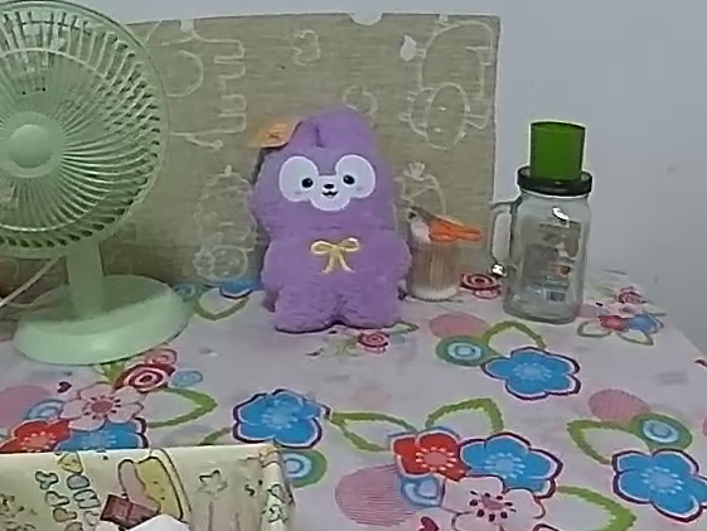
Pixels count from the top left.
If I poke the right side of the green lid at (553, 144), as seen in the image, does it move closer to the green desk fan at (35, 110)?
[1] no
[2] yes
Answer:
[2]
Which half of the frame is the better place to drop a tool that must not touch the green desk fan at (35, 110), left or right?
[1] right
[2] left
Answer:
[1]
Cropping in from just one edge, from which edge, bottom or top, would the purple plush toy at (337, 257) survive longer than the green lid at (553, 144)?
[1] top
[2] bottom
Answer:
[1]
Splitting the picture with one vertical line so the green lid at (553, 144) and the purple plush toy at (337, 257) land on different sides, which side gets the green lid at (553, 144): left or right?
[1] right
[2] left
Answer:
[1]
